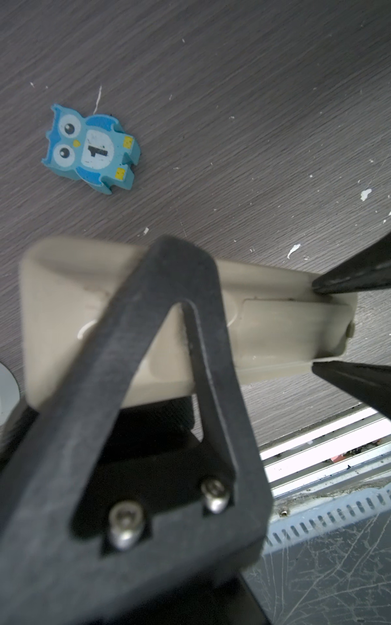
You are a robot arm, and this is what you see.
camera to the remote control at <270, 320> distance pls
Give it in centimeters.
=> 7.6cm.
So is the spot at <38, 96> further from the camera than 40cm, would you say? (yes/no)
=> No.
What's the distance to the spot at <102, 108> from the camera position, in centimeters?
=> 19.7cm.
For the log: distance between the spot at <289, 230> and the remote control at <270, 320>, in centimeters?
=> 17.0cm.
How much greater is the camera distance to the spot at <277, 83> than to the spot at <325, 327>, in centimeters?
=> 10.3cm.
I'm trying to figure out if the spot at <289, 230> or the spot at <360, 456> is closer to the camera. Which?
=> The spot at <289, 230>.
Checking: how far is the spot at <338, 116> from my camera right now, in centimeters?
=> 19.1cm.
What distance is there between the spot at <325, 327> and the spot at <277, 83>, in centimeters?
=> 23.6cm.
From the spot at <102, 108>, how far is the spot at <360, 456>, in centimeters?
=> 42.7cm.
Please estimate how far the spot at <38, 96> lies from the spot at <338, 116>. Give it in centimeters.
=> 25.0cm.
